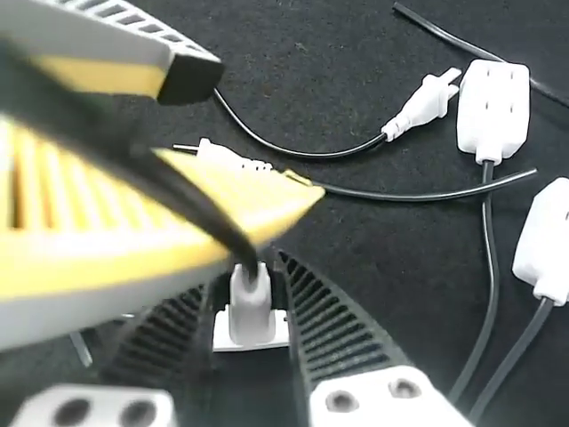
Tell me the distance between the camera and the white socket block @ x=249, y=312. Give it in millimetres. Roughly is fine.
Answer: 121 mm.
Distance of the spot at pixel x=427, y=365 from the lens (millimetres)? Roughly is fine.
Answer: 169 mm.
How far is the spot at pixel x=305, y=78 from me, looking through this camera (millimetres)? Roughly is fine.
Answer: 242 mm.
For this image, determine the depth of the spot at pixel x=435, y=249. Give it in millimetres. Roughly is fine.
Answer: 191 mm.
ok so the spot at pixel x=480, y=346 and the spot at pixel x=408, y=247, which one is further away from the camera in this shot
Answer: The spot at pixel x=408, y=247.
